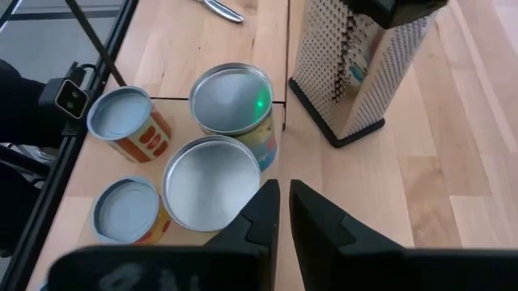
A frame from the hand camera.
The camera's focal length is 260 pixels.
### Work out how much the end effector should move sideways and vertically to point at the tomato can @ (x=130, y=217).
left: 0.130 metres and down: 0.092 metres

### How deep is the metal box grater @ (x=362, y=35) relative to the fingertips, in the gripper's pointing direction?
0.137 metres

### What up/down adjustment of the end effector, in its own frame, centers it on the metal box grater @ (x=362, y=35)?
up: 0.064 metres

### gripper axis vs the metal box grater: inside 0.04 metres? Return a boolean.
false

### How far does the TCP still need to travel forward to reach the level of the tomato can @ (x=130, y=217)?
0.106 metres

